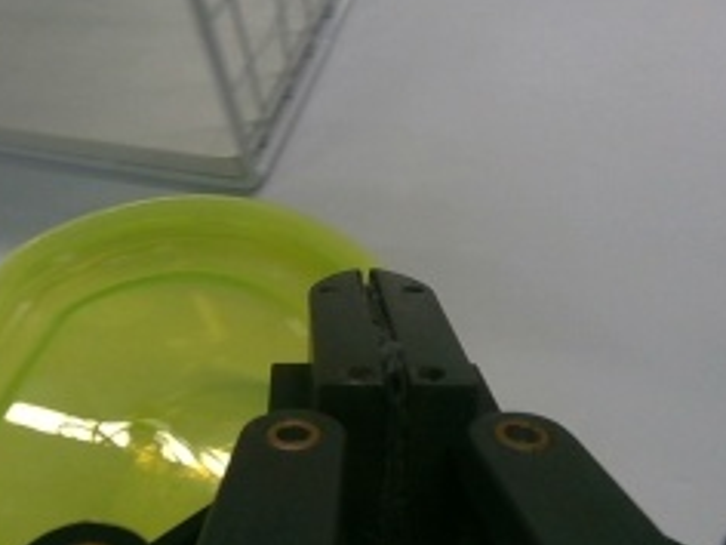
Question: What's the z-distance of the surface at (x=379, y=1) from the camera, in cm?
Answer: ~29.5 centimeters

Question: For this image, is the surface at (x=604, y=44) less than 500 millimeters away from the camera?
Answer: yes

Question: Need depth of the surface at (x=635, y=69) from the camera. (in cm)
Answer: ~25.9 centimeters

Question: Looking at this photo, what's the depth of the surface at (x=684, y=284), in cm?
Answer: ~20.5 centimeters

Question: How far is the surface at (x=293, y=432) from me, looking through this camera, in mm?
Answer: ~73 millimeters

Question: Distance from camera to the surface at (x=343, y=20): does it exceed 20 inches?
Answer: no

